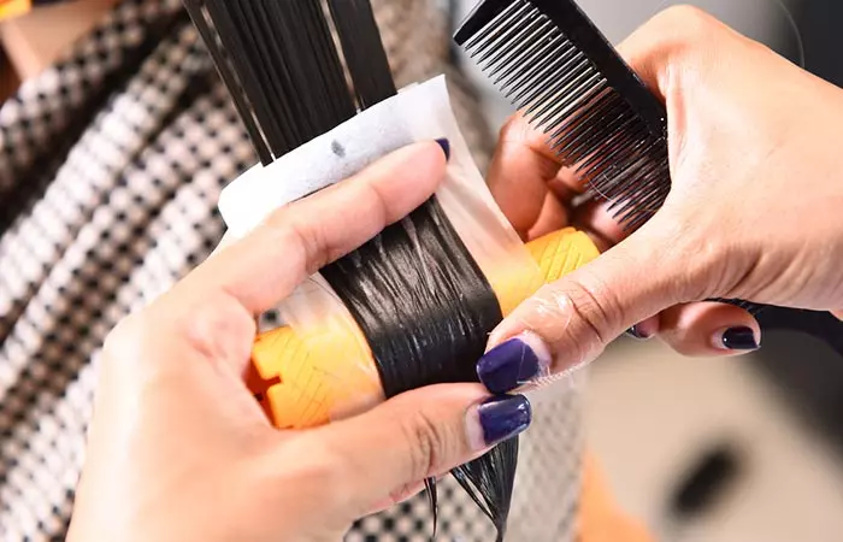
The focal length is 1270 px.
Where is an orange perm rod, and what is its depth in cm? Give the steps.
Position in the image: (349, 359)
Opposite edges: (258, 400), (593, 243)
Apparent span = sqrt((593 - 258)^2 + (400 - 243)^2) = 370 px
Actual span: about 8.2 cm
Depth = focal length * actual span / apparent span = 1270 * 8.2 / 370 = 28.1 cm
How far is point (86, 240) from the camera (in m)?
0.352
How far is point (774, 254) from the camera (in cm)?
28.4
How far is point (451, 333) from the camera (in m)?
0.292
